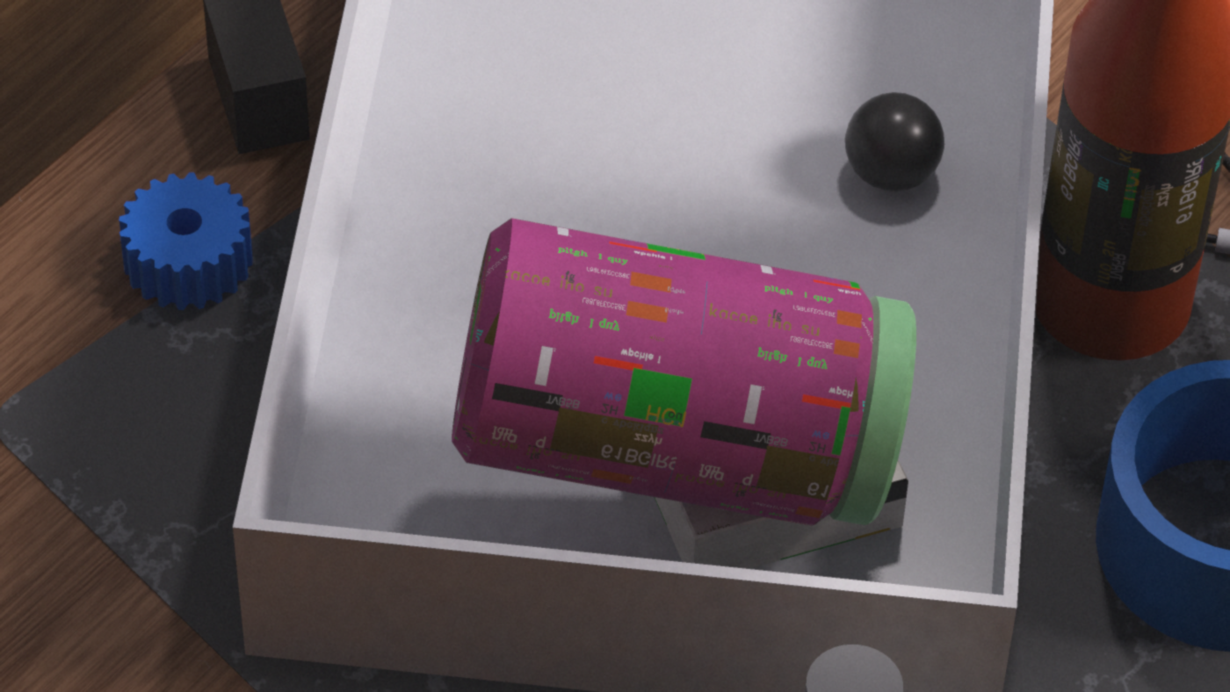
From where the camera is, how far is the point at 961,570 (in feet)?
4.56

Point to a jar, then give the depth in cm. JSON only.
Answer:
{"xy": [683, 376], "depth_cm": 130.0}

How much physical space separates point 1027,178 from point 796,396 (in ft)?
0.57

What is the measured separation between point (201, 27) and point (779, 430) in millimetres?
751

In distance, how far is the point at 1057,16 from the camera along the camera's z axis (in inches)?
61.59

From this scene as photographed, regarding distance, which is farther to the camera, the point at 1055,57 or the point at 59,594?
the point at 1055,57

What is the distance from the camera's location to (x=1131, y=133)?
1359mm

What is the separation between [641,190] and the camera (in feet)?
4.92

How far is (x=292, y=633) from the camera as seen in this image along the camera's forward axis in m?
1.35

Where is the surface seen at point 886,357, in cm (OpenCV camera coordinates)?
(9.0, 0.4, 131.3)

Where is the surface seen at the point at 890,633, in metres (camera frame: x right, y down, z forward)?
(0.092, 0.096, 1.313)

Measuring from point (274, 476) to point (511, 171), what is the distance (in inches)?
7.72

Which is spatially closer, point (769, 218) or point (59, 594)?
point (59, 594)

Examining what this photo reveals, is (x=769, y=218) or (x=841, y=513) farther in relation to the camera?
(x=769, y=218)

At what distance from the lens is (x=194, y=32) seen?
1980 mm

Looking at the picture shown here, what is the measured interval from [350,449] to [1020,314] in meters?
0.24

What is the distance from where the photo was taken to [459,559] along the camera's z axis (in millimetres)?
1308

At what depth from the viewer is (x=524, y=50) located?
154.3 cm
